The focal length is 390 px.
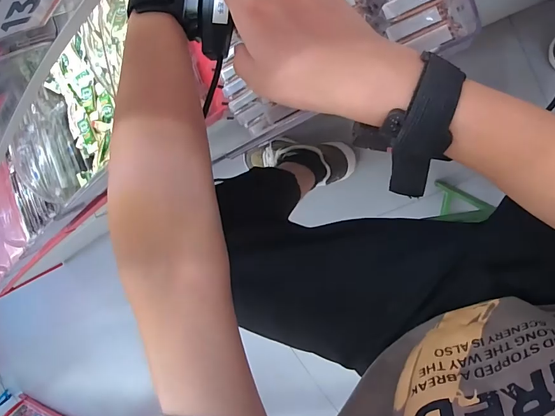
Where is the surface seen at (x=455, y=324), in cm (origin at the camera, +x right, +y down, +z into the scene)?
(14.2, 10.3, 29.6)

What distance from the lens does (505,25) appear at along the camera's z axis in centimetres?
54.8

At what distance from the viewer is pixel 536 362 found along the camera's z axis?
21.1cm

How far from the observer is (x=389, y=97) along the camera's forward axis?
0.182 m

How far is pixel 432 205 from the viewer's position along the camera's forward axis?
0.713m

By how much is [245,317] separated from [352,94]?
31.9 centimetres

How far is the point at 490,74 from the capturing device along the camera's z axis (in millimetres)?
571

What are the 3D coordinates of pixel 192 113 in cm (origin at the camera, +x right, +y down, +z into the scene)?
(-5.9, -5.9, 25.1)

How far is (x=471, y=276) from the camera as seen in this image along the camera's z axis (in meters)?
0.335

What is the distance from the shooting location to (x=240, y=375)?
22.2 cm

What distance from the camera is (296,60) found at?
197 mm

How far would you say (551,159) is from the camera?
165 millimetres

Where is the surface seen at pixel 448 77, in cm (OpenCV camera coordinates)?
(8.5, -6.6, 17.6)
